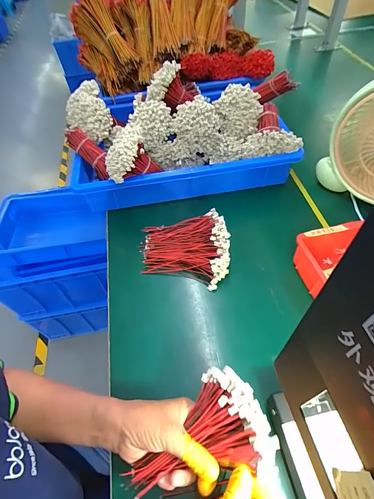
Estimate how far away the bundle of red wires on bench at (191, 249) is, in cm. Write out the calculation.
Edges: (140, 247), (230, 247)
Real size ≈ 15.1 cm
Size in the image = 230 - 140 = 90 px
Focal length ≈ 290 px
Depth = focal length × real size / size in the image = 290 × 15.1 / 90 = 48.7 cm
